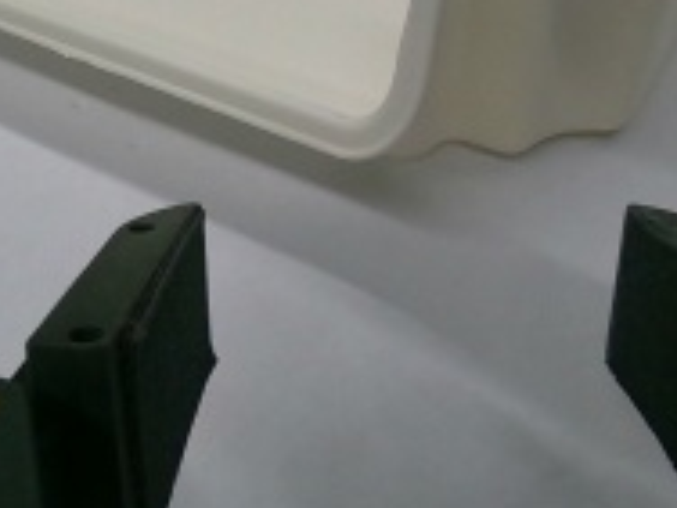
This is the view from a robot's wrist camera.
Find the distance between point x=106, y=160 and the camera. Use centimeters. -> About 16.9 cm
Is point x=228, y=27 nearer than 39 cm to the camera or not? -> Yep
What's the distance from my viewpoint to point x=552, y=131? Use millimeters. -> About 153 mm
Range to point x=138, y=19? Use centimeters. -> About 19.8 cm
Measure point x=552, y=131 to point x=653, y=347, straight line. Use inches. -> About 2.9 in
